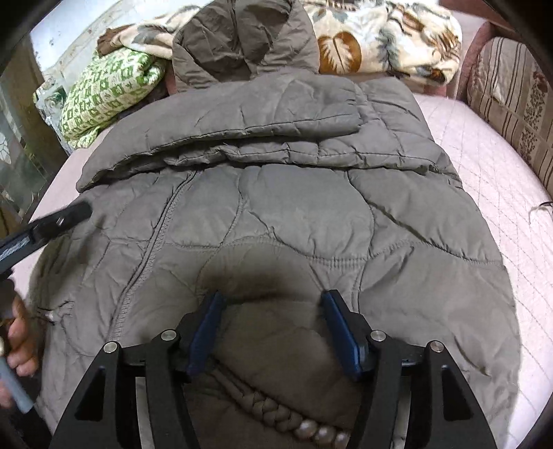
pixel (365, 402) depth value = 4 centimeters.
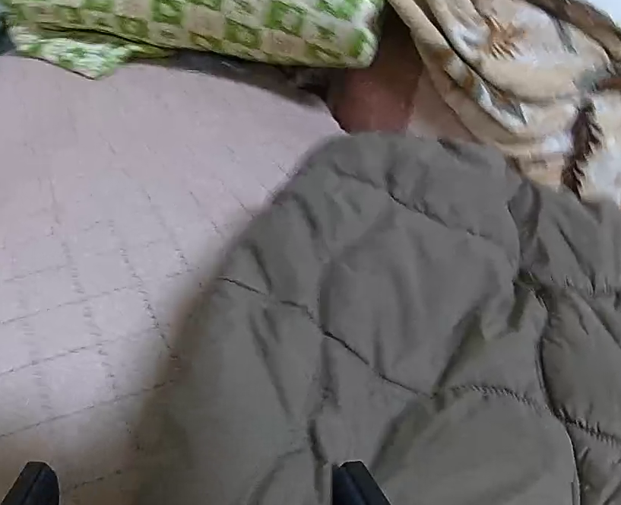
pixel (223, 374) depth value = 12 centimeters.
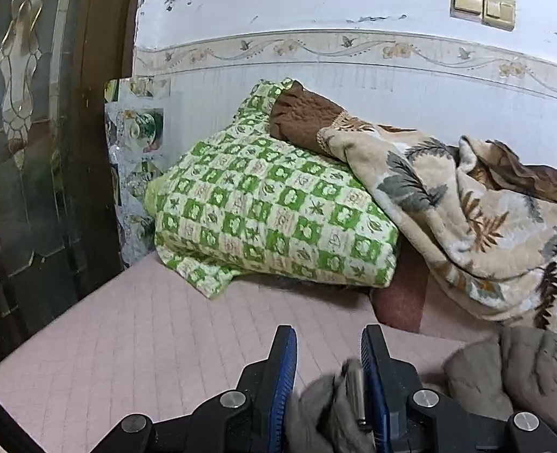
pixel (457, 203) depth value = 52 centimeters.
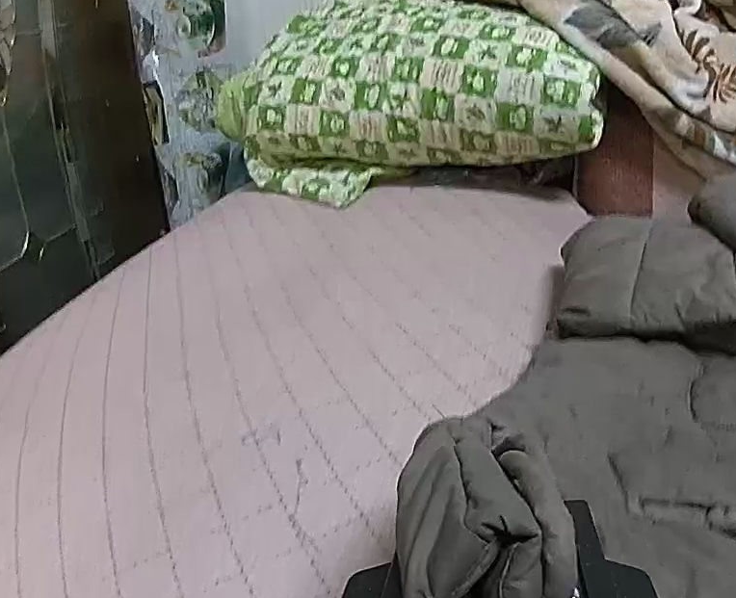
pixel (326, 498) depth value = 30 centimeters.
